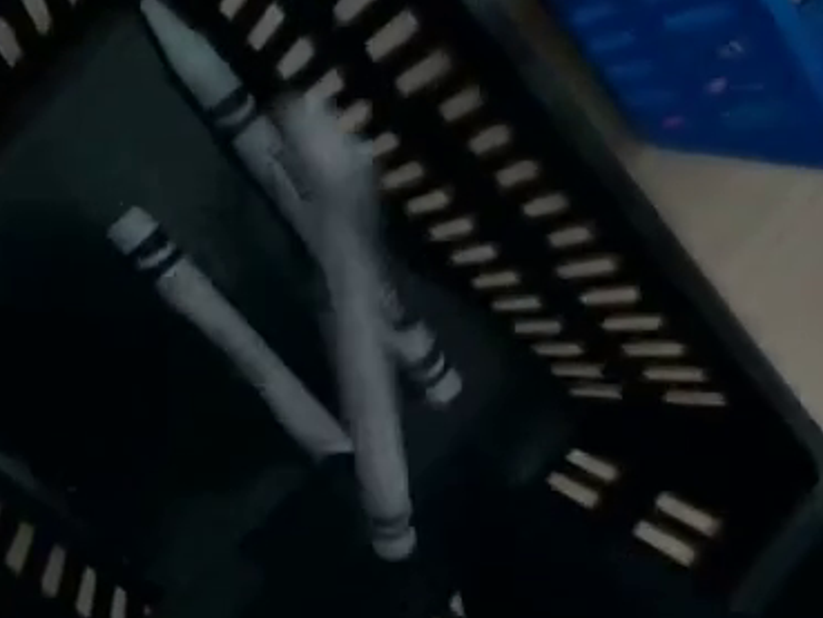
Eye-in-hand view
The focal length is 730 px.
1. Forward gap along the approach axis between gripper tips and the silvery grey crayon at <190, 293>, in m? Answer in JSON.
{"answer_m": 0.032}
